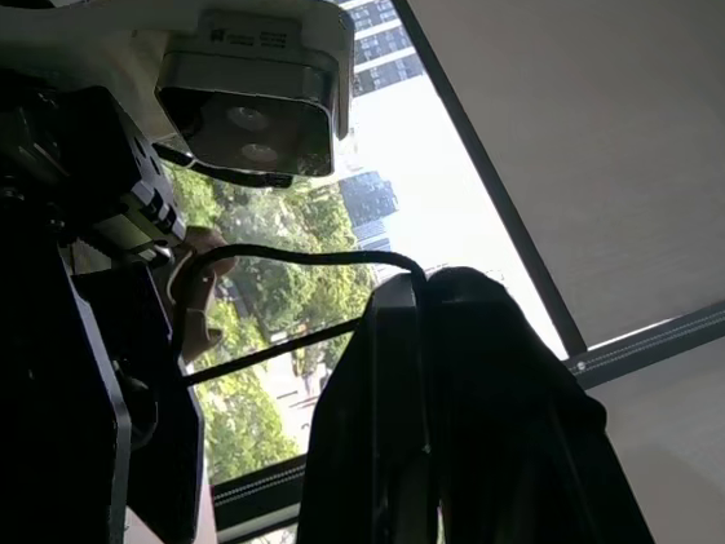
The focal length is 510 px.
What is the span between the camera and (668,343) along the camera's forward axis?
2.400 feet

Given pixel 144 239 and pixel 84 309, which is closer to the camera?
pixel 84 309

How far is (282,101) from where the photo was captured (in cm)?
12.0

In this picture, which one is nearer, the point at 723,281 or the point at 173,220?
the point at 173,220

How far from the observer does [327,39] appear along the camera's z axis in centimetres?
12.1

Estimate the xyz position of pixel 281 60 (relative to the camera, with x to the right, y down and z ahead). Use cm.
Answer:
(-1.9, -5.0, 11.9)

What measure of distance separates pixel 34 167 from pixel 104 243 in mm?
29

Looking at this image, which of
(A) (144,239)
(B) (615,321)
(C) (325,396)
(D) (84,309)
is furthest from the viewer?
(B) (615,321)

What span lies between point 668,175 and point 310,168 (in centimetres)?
84.1

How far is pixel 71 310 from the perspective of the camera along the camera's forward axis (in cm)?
9.2

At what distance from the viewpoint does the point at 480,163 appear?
859 mm

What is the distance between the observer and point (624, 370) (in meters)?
0.73

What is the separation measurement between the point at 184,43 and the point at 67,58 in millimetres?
27

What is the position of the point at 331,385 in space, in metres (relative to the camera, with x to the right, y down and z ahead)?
(-0.004, 0.015, 0.069)

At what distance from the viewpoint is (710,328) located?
733 millimetres

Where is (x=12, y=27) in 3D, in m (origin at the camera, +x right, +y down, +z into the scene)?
(-0.077, -0.054, 0.111)

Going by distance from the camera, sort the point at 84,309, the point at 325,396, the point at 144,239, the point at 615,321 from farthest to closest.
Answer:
the point at 615,321 → the point at 144,239 → the point at 84,309 → the point at 325,396

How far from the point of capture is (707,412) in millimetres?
708

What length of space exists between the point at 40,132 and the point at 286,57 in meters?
0.06

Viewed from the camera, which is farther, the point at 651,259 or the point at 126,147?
the point at 651,259

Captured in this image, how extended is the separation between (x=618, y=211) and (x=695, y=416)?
1.057 feet

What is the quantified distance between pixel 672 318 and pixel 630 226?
0.15 meters

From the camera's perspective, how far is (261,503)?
0.75m
